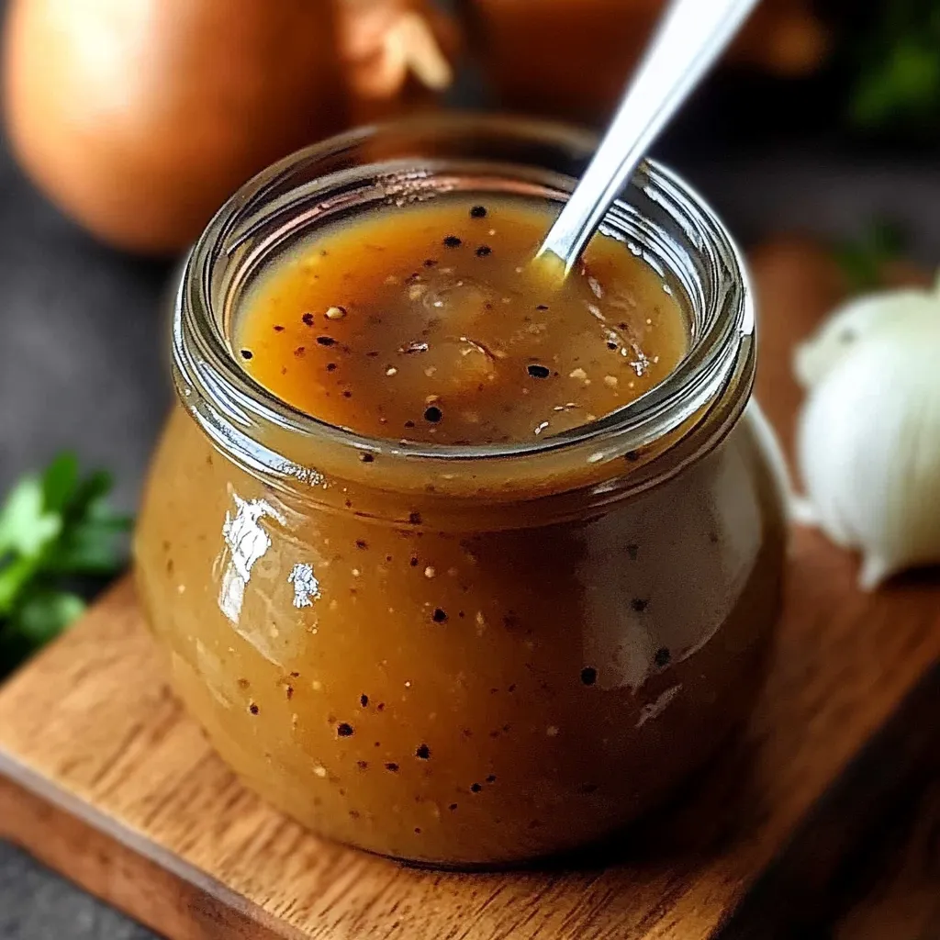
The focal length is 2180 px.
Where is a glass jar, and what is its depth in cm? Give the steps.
Location: (464, 551)
Edges: (419, 122), (497, 861)
Apparent size = √((497 − 419)² + (861 − 122)²) = 743 px
Physical size ≈ 10.0 cm
Distance from the camera = focal length × physical size / apparent size = 2180 × 10.0 / 743 = 29.3 cm
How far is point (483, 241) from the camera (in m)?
0.318
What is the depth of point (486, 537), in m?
0.282
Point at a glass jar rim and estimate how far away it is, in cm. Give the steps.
Location: (591, 442)
Edges: (173, 325), (751, 302)
Apparent size = √((751 − 173)² + (325 − 302)²) = 578 px
Physical size ≈ 7.7 cm
Distance from the camera = focal length × physical size / apparent size = 2180 × 7.7 / 578 = 29.0 cm
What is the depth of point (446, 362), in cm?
29.5
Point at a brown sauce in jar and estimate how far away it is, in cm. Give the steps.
Location: (438, 595)
Edges: (400, 209), (513, 863)
Apparent size = √((513 − 400)² + (863 − 209)²) = 664 px
Physical size ≈ 9.0 cm
Distance from the camera = focal length × physical size / apparent size = 2180 × 9.0 / 664 = 29.5 cm
